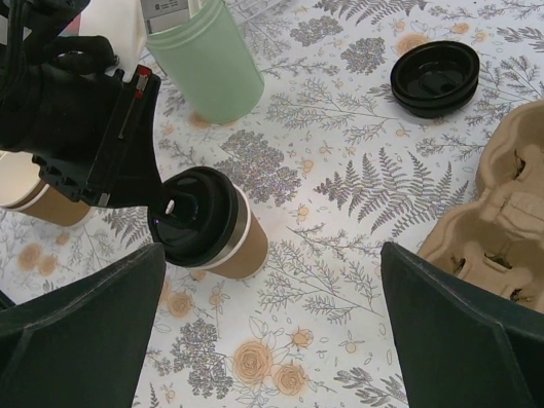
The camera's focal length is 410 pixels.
Operator: If you extend the line from the black lid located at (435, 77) through the cup beyond the cup, does it keep heading right or left horizontally?
Robot: left
Operator: If you nudge a selection box from the cup to the black lid on this image using arrow keys, do you press right or left?
Robot: right
Operator: A scanner reads this picture one horizontal line at a time, beginning with the bottom line. Which of the black lid or the cup does it reach first?
Robot: the cup
